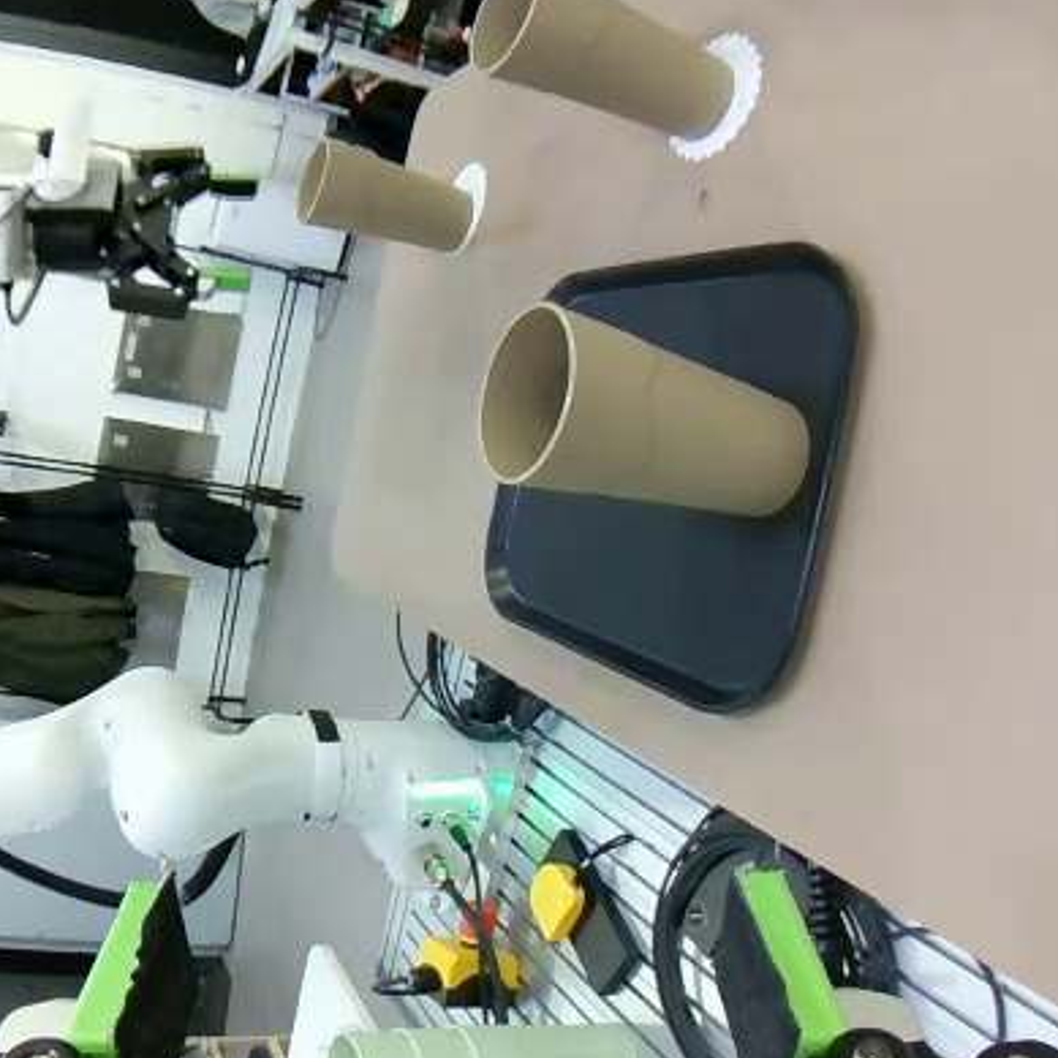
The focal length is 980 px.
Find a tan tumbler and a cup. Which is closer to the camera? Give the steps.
Tan tumbler: pixel (591, 409), depth ≈ 41.4 cm
Cup: pixel (354, 191), depth ≈ 84.5 cm
Compare the depths: 41.4 < 84.5
Closer: tan tumbler
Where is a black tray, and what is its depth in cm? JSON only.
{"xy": [681, 599], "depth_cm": 57.3}
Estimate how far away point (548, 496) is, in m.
0.72
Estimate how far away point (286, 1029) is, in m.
3.73
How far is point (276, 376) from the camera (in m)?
4.27
